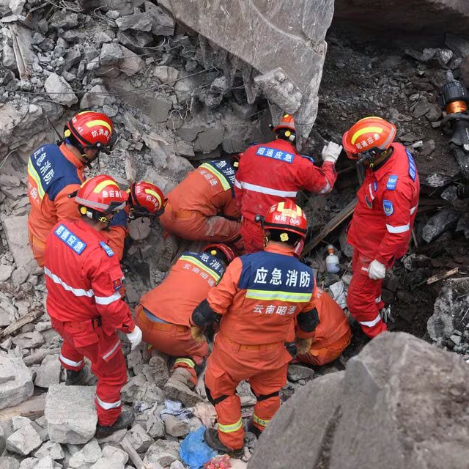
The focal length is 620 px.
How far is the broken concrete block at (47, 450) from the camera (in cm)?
471.9
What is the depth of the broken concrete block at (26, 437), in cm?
468.8
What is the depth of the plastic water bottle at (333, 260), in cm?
671.5
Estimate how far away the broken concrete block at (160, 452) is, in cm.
478.9
